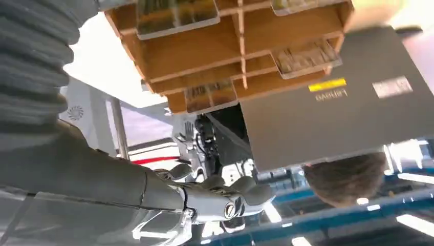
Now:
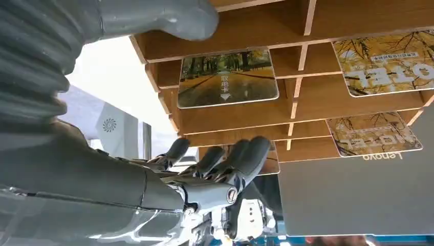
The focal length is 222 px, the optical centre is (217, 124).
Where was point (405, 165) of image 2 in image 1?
[349, 100]
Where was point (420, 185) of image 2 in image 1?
[361, 114]
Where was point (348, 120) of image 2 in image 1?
[287, 50]
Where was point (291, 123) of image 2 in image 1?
[243, 59]
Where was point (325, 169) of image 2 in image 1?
[285, 113]
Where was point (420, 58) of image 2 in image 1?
out of view
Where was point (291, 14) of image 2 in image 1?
out of view
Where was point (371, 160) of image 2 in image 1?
[322, 99]
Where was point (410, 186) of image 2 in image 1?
[353, 116]
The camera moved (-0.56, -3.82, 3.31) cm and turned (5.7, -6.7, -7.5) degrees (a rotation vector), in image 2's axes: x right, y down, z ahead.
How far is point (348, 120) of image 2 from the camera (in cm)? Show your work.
In image 1: (287, 50)
Lens distortion: small
Corrected for the turn = (287, 50) rotated by (-5.7, 6.7, 7.5) degrees = (322, 82)
Shift in y = 82 − 120 = -38 px
Pixels from centre = 82 − 124 = -42 px
Depth = (focal length × move down − pixels from centre × move ahead) ÷ shift = (222 × (-3.82) − (-42) × 3.31) ÷ (-38) = (-848.04 − (-139.02)) ÷ (-38) = -709.02 ÷ (-38) = 18.7 cm
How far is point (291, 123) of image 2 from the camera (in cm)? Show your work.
In image 1: (243, 59)
Lens distortion: small
Corrected for the turn = (243, 59) rotated by (-5.7, 6.7, 7.5) degrees = (276, 87)
Shift in y = 87 − 123 = -36 px
Pixels from centre = 87 − 124 = -37 px
Depth = (focal length × move down − pixels from centre × move ahead) ÷ shift = (222 × (-3.82) − (-37) × 3.31) ÷ (-36) = (-848.04 − (-122.47)) ÷ (-36) = -725.57 ÷ (-36) = 20.2 cm
